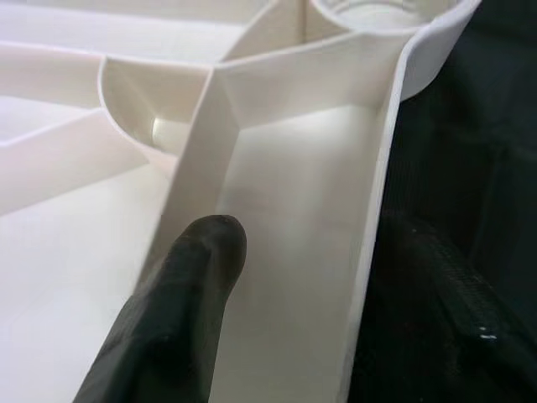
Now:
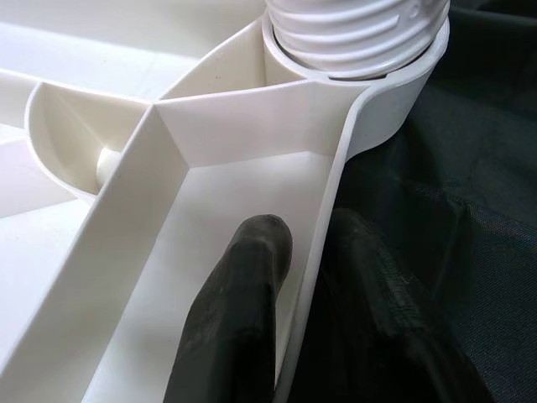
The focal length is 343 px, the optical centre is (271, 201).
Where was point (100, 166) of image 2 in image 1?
[155, 135]
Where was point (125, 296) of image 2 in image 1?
hidden
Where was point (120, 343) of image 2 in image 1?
hidden
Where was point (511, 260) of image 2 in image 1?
out of view
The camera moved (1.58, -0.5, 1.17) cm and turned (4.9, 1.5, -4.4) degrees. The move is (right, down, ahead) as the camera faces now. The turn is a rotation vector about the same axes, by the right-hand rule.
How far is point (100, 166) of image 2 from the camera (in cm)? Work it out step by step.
Match in image 1: (155, 135)
Lens distortion: small
Corrected for the turn = (155, 135) rotated by (-4.9, -1.5, 4.4) degrees = (151, 156)
Disparity in x = 151 - 100 = 51 px
Pixels from centre = 151 - 271 = -120 px
Depth = (focal length * move right - pixels from centre * move ahead) / disparity = (343 * 1.58 - (-120) * 1.17) / 51 = (541.94 - (-140.4)) / 51 = 682.34 / 51 = 13.4 cm
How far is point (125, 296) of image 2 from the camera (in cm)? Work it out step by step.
Match in image 1: hidden, so can't triangulate
Depth ~ 11.7 cm
